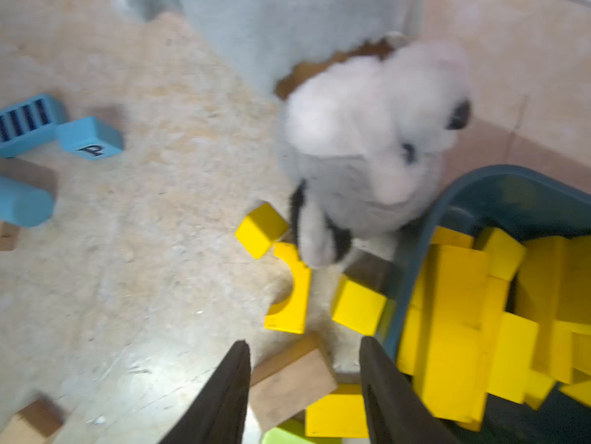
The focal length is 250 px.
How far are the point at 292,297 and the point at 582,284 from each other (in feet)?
0.63

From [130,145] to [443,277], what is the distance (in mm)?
258

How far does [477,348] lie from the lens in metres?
0.14

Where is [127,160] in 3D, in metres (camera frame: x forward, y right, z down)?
(0.217, -0.144, -0.049)

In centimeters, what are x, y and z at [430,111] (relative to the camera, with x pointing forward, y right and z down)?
(11.8, 6.6, -5.0)

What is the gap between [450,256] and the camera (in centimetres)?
14.5

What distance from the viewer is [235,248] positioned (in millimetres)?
211

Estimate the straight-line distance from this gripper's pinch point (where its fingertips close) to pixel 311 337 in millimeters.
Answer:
104

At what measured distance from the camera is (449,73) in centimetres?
11.5

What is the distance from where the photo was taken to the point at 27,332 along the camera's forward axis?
208mm

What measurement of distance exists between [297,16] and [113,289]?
229 mm

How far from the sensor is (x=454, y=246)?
0.476 ft

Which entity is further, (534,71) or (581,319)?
(534,71)

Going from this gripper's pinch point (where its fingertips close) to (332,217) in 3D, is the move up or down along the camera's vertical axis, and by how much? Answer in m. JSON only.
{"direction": "up", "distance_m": 0.052}

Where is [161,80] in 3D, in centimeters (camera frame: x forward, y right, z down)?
(22.2, -11.9, -11.7)

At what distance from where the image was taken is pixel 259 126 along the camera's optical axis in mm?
218

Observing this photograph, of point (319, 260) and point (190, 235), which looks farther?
point (190, 235)

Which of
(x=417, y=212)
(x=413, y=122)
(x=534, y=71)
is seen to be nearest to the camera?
(x=413, y=122)

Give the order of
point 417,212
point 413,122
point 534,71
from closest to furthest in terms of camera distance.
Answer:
point 413,122
point 417,212
point 534,71

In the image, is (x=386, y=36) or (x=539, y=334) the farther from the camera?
(x=539, y=334)

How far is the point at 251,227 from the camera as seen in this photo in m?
0.20

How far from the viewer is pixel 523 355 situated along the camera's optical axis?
0.522 feet

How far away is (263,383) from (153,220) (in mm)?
149

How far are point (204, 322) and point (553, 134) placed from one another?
0.34m

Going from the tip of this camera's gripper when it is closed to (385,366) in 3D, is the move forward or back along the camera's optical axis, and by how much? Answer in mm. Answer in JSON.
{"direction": "back", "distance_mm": 17}

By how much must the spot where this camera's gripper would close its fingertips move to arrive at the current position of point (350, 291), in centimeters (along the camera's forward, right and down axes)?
(8.1, 3.6, -0.3)

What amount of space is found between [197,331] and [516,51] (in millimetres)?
364
